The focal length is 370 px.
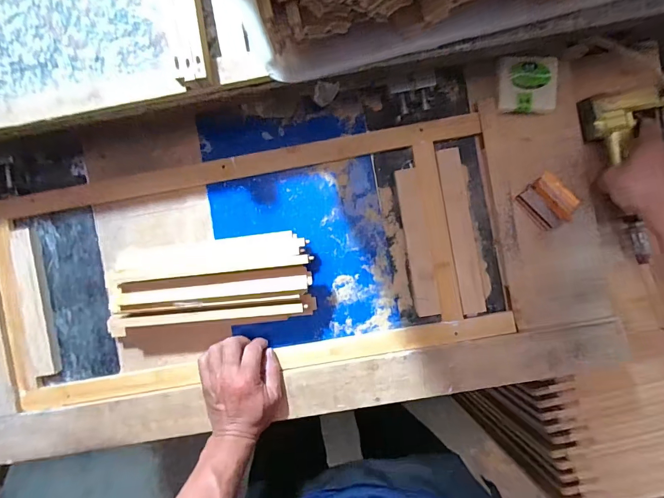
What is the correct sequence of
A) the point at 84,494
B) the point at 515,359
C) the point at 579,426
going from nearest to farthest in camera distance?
the point at 515,359 < the point at 579,426 < the point at 84,494

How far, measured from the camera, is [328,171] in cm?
51.9

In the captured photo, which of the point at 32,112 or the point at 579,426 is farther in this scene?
the point at 579,426

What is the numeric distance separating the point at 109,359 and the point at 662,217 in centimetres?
71.1

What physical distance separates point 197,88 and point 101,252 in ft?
0.937

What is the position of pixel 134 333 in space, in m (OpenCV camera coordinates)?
(-0.277, 0.118, 0.517)

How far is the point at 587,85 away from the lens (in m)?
0.512

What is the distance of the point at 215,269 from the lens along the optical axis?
1.592ft

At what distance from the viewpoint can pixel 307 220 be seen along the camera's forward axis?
524 millimetres

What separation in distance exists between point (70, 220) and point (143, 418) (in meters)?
0.301

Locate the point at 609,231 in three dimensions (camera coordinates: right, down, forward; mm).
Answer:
(400, -26, 542)

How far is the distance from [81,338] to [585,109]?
76.7 centimetres

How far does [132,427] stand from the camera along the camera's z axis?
51.2 cm

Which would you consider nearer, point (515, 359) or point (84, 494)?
point (515, 359)

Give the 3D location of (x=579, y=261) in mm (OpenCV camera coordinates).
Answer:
(332, 16, 503)

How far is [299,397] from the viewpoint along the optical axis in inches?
20.01

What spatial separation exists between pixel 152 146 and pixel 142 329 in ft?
0.842

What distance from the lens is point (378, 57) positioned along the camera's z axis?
16.61 inches

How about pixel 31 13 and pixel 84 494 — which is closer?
pixel 31 13

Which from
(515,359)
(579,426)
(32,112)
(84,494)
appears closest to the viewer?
(32,112)

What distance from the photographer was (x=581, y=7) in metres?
0.400

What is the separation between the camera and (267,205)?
1.719 feet

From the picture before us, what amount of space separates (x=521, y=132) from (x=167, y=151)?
1.591ft
